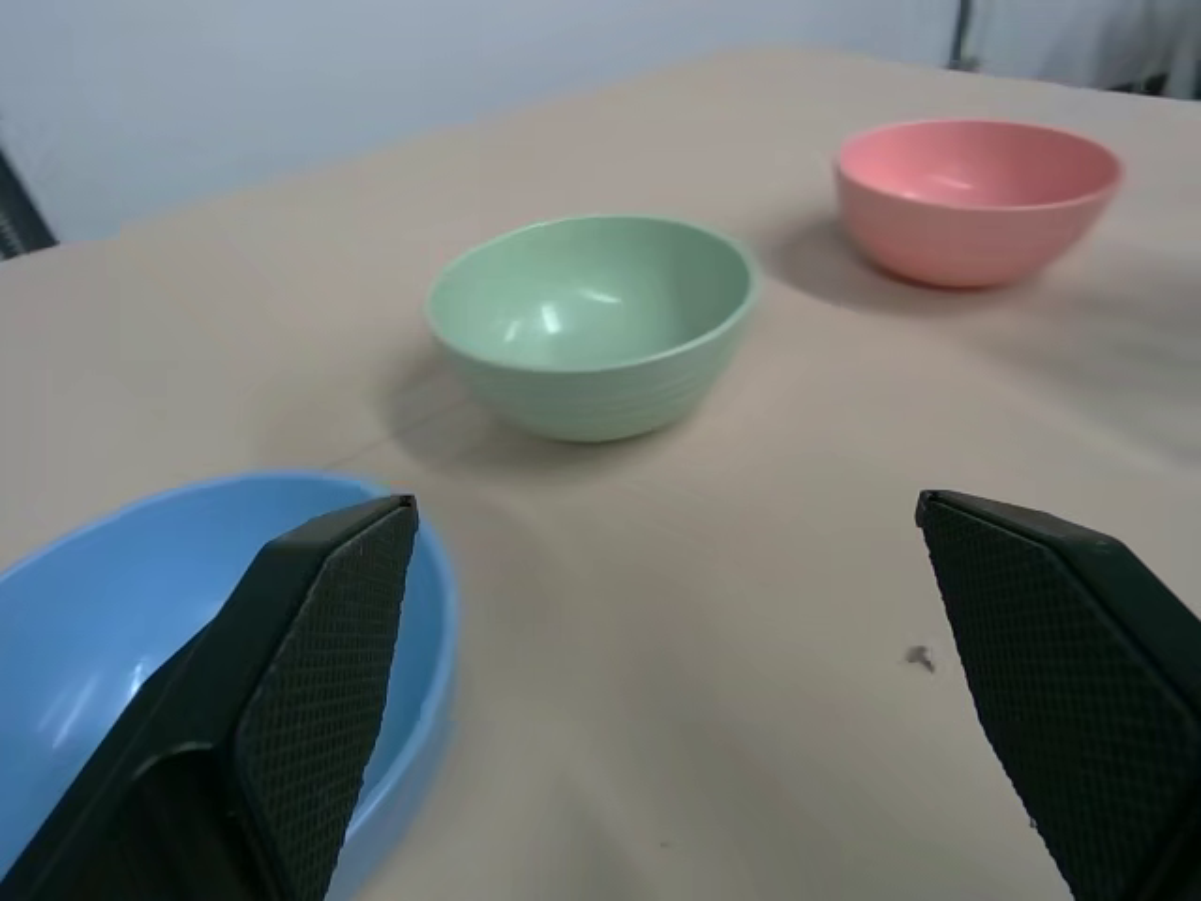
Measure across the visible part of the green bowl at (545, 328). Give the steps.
Physical size ~ 12.2 cm
Opposite edges: (432, 328), (740, 328)
Size in pixels = 740 - 432 = 308 px
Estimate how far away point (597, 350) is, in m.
0.351
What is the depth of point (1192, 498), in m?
0.263
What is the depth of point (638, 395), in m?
0.274
